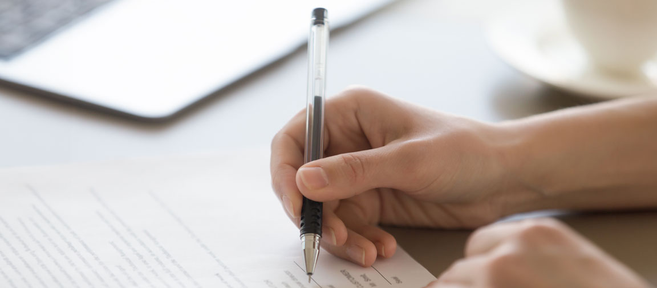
dist the surface at (184, 64) to the pen @ (315, 134): 7.5 inches
dist the surface at (379, 49) to the surface at (136, 78): 7.0 inches
estimated depth of the surface at (184, 64): 26.8 inches
lens-to-pen distance: 20.5 inches
the surface at (379, 49) depth estimate: 28.7 inches
the surface at (241, 160) depth from viewpoint: 23.6 inches
